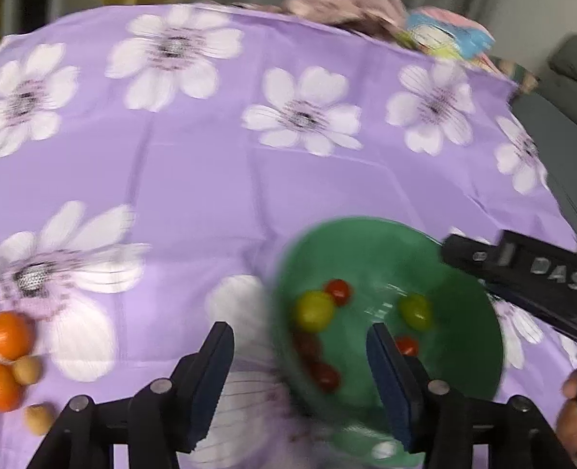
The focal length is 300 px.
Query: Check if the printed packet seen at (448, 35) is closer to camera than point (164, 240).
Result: No
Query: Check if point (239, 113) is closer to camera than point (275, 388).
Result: No
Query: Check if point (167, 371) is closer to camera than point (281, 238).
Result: Yes
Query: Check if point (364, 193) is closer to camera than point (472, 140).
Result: Yes
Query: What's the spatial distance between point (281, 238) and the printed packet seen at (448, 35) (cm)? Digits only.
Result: 61.6
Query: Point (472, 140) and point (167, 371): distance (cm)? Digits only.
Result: 72.6
